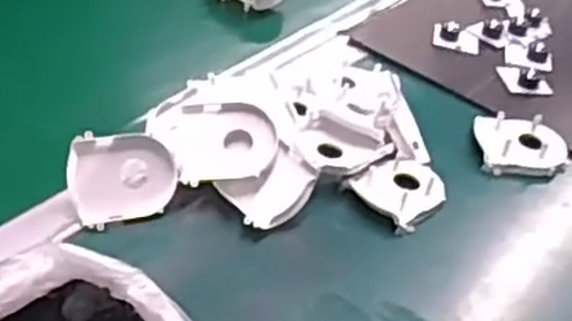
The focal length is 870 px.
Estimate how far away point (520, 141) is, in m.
0.780
